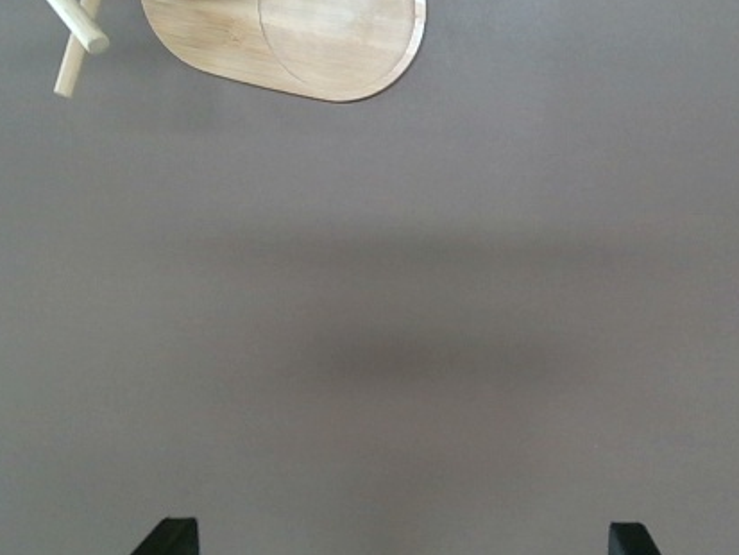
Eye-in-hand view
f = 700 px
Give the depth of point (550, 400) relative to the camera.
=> 60.7 centimeters
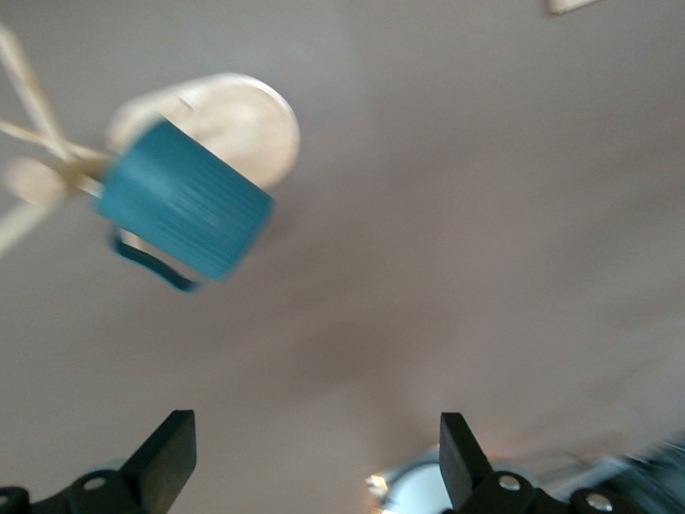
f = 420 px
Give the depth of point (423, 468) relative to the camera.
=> 73.4 centimeters
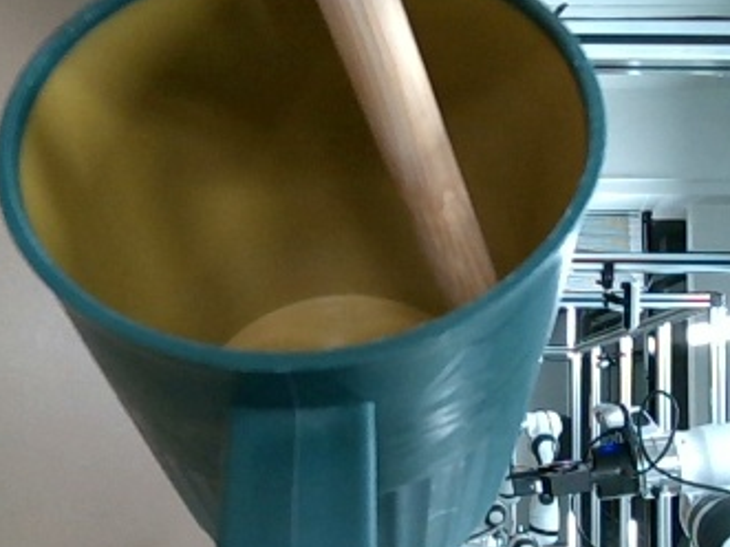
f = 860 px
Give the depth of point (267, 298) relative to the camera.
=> 18.2 centimeters
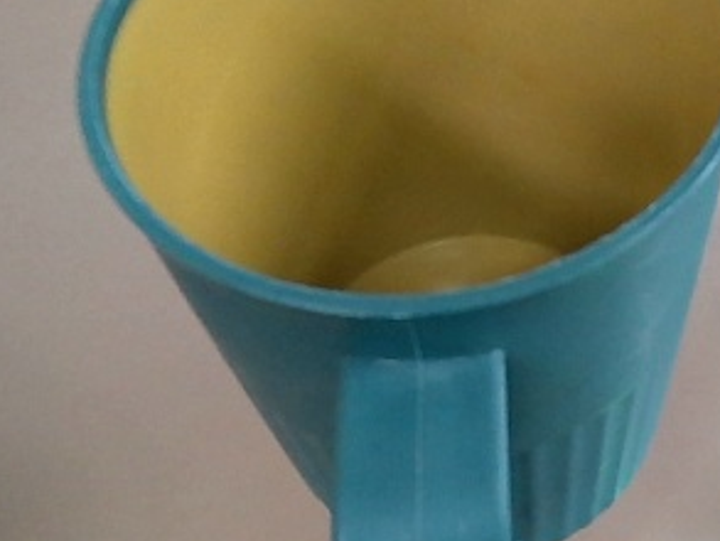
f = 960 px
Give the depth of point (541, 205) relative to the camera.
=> 17.3 centimeters
